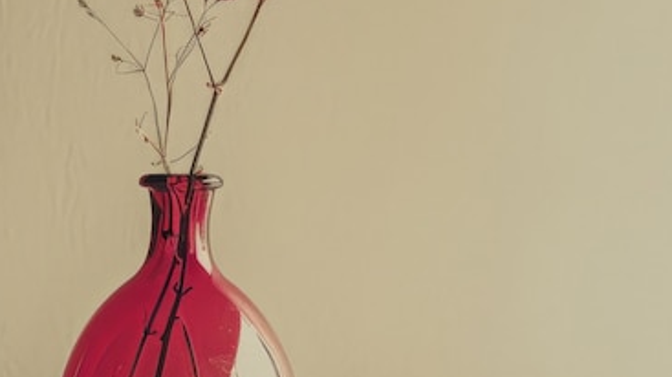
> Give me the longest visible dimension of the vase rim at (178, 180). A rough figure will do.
around 4 centimeters
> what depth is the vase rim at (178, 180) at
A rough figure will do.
around 97 centimeters
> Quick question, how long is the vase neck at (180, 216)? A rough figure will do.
around 4 centimeters
